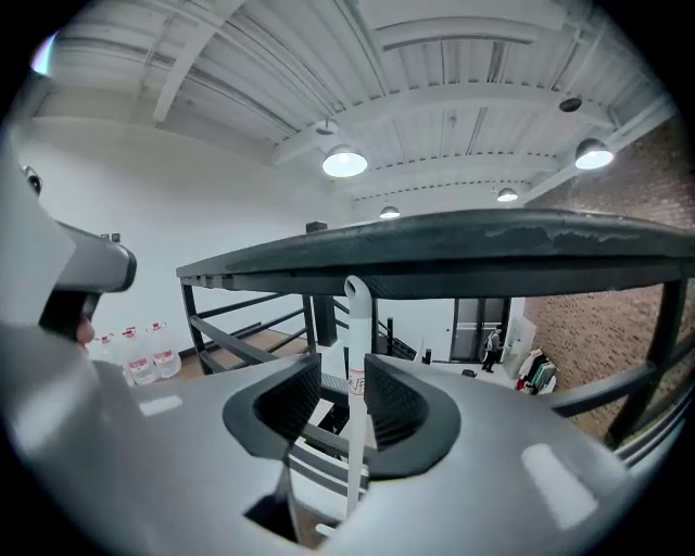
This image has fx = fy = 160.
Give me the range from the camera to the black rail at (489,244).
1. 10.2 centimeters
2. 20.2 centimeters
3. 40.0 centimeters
1.
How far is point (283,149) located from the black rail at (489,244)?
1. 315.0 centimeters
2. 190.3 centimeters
1.
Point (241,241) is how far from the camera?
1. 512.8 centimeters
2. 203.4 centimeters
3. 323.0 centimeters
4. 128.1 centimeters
2.
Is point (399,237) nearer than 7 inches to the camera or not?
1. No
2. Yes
2.
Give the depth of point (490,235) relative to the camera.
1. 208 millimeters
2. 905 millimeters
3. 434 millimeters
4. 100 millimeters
4.
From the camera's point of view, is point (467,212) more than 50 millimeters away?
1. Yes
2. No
1.
